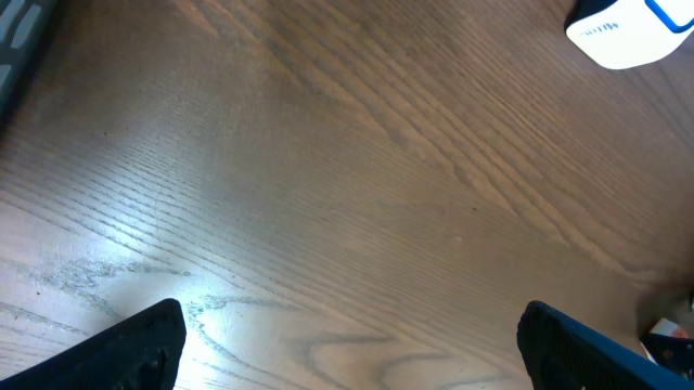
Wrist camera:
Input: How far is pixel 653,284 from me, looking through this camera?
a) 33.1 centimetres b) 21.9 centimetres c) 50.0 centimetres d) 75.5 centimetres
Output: c
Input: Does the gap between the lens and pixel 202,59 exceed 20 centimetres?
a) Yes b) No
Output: a
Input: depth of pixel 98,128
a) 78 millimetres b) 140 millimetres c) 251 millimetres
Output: c
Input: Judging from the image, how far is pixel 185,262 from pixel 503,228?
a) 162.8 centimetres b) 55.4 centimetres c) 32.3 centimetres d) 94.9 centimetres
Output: c
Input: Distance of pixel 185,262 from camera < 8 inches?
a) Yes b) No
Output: b
